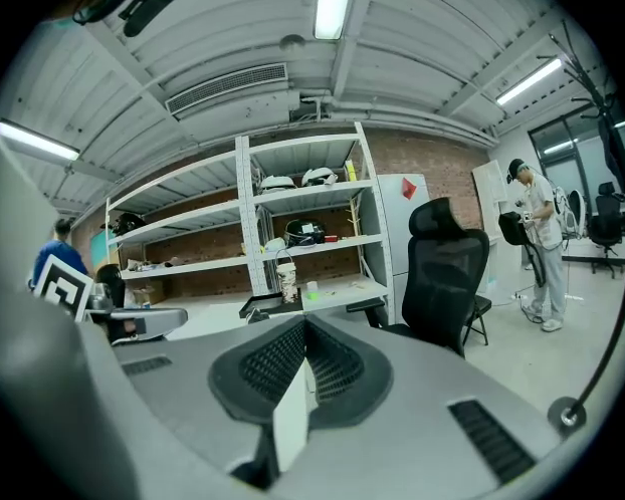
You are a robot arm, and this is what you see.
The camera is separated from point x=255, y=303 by 80.7 cm.
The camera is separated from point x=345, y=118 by 145.6 cm.
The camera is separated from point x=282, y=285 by 68.6 cm.
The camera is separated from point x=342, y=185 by 104.8 cm.
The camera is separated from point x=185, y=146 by 140.6 cm.
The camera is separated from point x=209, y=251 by 164.9 cm.
